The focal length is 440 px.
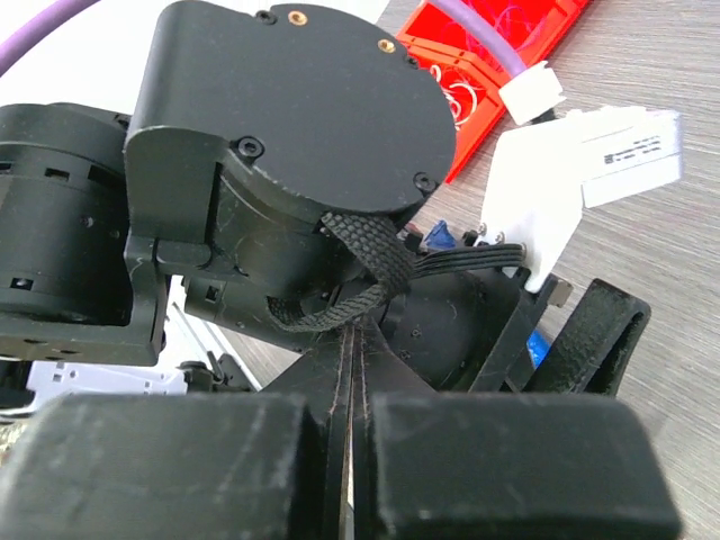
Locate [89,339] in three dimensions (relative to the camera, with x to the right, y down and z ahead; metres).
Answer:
(-0.082, 0.021, 0.132)

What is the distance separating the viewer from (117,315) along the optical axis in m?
0.143

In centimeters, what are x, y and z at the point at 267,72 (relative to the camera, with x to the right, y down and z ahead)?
(-2.4, -4.9, 10.9)

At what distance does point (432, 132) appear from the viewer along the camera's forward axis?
12.1cm

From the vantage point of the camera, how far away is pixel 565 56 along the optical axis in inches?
19.97

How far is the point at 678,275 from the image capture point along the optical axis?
37.3cm

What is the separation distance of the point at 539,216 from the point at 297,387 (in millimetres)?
116

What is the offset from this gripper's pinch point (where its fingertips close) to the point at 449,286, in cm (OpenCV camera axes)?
(3.7, -1.1, 2.1)

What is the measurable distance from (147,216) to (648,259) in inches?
16.32

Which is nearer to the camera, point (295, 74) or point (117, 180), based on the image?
point (295, 74)

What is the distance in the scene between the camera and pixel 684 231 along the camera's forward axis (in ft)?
1.249

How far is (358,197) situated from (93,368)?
0.390 meters

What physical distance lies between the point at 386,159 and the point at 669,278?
0.371 metres

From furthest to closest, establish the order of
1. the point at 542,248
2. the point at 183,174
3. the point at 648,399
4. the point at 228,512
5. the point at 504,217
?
1. the point at 648,399
2. the point at 504,217
3. the point at 542,248
4. the point at 183,174
5. the point at 228,512

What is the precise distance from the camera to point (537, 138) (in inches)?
6.33

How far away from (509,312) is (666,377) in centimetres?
28.7

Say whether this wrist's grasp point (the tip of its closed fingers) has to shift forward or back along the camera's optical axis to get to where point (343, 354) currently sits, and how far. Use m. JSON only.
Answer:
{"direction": "back", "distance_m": 0.046}

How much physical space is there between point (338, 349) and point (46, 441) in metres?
0.077

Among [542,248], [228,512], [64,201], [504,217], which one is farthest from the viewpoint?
[504,217]

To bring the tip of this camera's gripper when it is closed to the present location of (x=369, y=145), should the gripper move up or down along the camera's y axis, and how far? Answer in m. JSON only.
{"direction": "up", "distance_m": 0.050}

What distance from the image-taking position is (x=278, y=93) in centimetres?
10.9

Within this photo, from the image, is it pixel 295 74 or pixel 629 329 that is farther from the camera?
pixel 629 329

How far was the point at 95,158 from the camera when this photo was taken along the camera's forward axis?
14.0cm

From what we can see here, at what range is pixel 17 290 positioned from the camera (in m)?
0.122

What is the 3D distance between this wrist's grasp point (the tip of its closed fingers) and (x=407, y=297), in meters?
0.024

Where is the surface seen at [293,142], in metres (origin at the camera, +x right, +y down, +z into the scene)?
(-0.017, -0.031, 0.106)

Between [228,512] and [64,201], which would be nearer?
[228,512]
